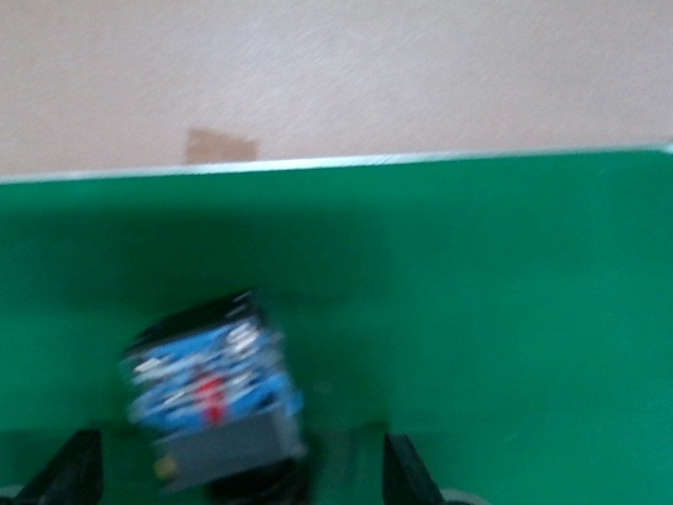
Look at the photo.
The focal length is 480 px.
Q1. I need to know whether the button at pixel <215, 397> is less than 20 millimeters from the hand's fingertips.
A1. No

